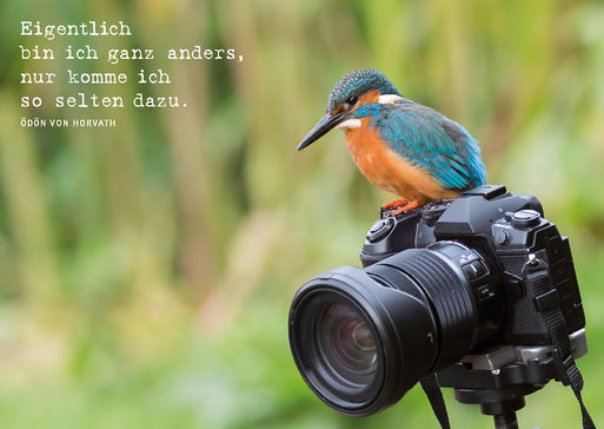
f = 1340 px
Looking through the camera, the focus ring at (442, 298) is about 0.71 m away.
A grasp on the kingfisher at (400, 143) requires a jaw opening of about 0.05 m.
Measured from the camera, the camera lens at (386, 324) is 0.66 m away.
